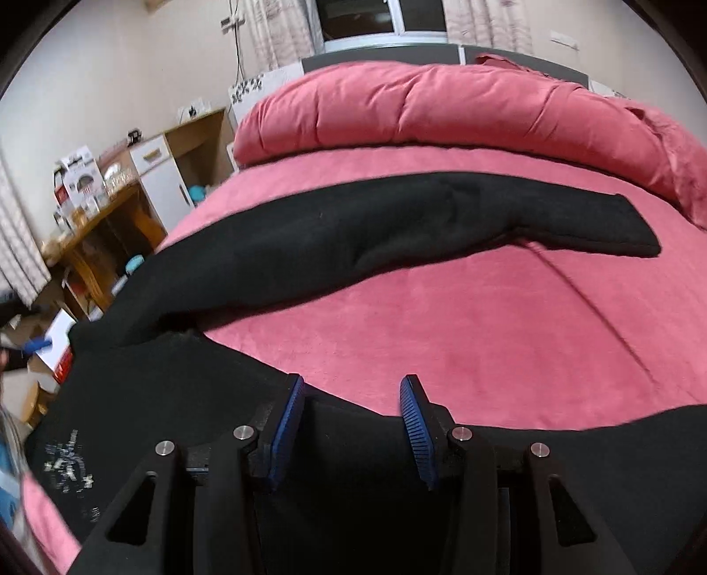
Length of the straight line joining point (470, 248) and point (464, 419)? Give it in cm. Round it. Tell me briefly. Straight-line distance, point (470, 248) to point (464, 419): 15 cm.
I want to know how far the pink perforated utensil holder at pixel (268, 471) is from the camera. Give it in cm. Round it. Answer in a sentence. The camera can't see the pink perforated utensil holder from here.
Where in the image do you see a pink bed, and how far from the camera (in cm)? (486, 335), 16 cm
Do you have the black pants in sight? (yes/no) yes
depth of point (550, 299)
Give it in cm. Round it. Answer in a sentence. Relative to the camera, point (550, 299) sits at a depth of 17 cm.
